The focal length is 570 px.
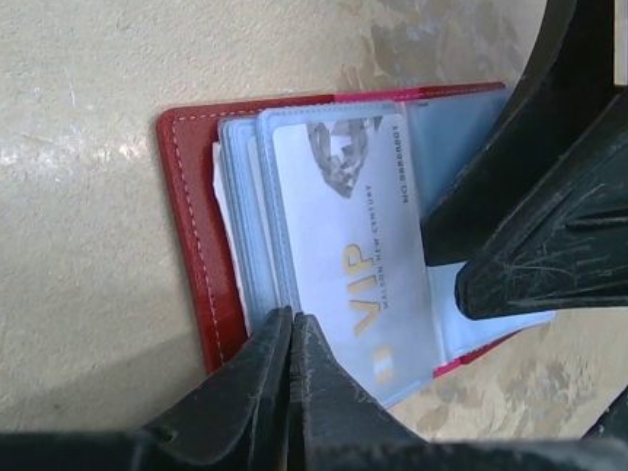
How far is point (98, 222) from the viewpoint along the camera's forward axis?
13.1 cm

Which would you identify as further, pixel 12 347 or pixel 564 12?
pixel 564 12

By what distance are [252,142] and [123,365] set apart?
0.06 meters

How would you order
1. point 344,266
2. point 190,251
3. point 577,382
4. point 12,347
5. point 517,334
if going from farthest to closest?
point 577,382 → point 517,334 → point 344,266 → point 190,251 → point 12,347

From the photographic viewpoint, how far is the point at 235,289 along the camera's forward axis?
150mm

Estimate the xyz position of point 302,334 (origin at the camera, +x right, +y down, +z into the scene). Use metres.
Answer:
(-0.003, 0.021, 0.124)

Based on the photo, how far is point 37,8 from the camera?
12.3 cm

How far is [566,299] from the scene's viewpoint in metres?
0.15

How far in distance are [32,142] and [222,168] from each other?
0.144 feet

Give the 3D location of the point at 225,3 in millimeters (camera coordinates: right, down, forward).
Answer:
(-24, -63, 155)

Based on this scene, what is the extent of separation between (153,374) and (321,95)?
0.10 meters

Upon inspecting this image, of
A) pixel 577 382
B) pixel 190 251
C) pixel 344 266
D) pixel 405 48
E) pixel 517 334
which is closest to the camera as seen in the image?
pixel 190 251

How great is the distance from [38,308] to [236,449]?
0.07m

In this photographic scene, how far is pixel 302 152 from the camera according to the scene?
6.06 inches

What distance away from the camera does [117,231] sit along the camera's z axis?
0.439 feet

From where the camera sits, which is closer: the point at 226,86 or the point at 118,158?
the point at 118,158

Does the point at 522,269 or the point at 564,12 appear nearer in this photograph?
the point at 522,269

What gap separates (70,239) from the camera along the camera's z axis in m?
0.13

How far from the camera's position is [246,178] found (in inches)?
5.73

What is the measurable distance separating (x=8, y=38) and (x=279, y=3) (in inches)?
3.03

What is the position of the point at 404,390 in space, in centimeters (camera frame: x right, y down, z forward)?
(2.8, 4.9, 17.8)

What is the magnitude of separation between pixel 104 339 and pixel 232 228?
4.1 cm

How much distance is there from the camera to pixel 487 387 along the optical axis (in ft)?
0.77
